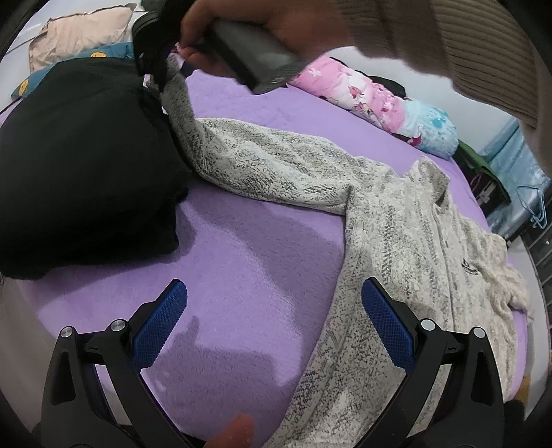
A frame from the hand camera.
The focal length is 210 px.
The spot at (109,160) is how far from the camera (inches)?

Maybe 4.7 in.

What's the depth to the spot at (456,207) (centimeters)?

It's 43.9 cm away.

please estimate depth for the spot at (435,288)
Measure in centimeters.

It's about 24.3 cm away.

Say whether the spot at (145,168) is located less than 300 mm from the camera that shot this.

Yep

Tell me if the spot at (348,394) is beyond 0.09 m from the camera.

Yep

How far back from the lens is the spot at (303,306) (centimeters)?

20.4 cm.

